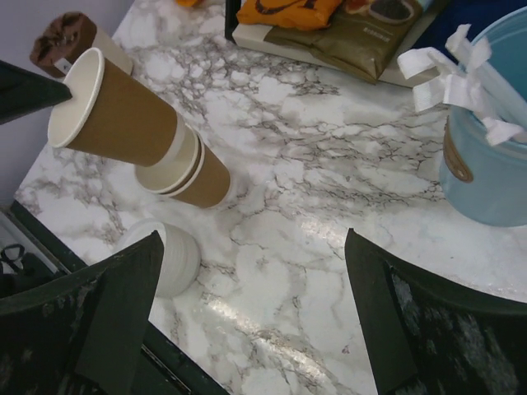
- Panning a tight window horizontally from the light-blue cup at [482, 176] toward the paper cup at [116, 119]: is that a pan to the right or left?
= left
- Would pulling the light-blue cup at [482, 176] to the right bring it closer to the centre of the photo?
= no
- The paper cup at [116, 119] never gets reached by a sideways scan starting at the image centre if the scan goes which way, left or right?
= right
